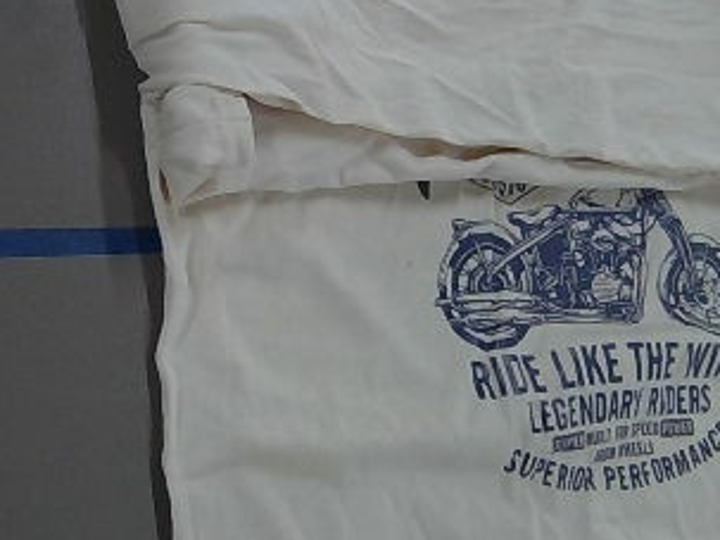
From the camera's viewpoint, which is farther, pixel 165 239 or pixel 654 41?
pixel 654 41

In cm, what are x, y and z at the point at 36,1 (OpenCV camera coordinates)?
(-12.0, -10.0, 39.8)

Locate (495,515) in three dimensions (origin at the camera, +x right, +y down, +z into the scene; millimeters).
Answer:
(52, 96, 454)

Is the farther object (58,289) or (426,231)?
(426,231)

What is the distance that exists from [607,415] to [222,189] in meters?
0.198

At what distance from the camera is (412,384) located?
1.464 feet

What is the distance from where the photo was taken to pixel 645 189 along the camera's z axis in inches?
21.14

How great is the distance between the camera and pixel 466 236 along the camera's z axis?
477 mm

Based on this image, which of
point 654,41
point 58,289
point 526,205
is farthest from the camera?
point 654,41

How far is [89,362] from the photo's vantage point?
38.1 centimetres

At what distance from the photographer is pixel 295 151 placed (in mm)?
428

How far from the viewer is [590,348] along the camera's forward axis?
495 mm

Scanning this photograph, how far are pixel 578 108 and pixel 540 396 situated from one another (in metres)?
0.132

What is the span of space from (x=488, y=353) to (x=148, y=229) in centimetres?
15.3

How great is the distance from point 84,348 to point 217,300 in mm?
54

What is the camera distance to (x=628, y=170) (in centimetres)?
52.3

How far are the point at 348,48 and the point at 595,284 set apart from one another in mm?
155

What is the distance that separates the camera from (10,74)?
1.269ft

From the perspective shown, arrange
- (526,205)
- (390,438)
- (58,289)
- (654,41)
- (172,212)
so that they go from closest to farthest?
(58,289) → (172,212) → (390,438) → (526,205) → (654,41)

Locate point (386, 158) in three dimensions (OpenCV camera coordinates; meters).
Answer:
(0.011, -0.045, 0.449)

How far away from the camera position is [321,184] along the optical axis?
1.426ft

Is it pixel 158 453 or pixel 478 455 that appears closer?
pixel 158 453
